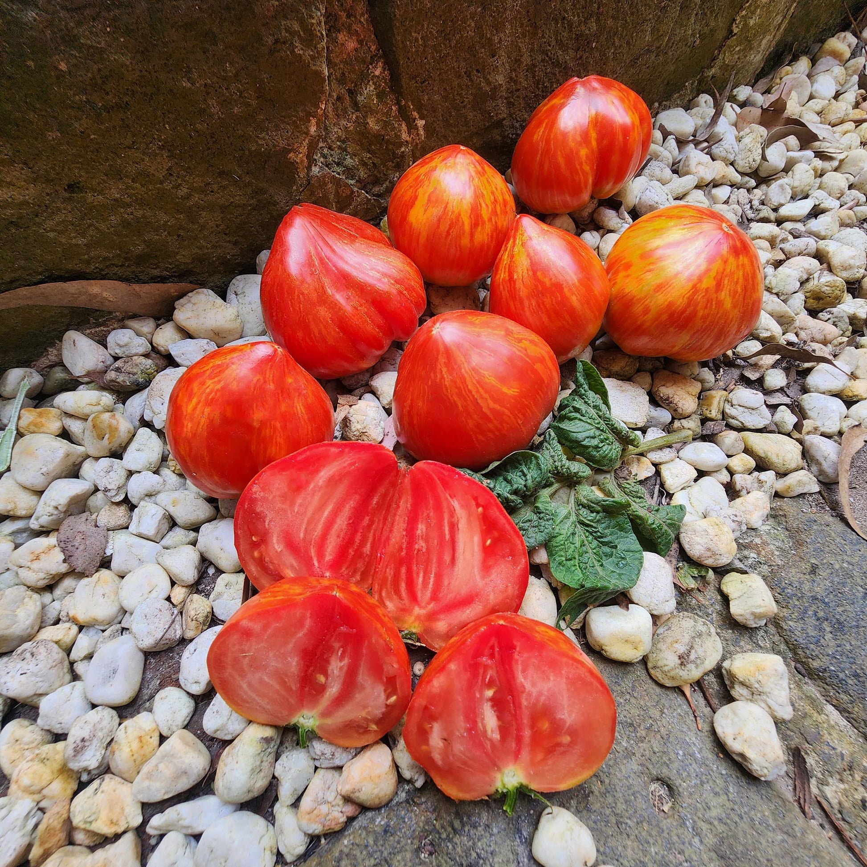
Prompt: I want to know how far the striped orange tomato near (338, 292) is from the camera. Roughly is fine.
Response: 0.34m.

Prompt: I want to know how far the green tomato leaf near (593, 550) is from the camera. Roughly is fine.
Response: 0.32m.

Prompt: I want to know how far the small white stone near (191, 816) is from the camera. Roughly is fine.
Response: 0.27m.

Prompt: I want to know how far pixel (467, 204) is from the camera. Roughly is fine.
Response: 0.36m.

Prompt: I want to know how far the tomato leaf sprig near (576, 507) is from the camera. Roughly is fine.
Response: 0.34m.

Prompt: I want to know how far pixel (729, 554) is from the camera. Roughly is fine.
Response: 0.33m.

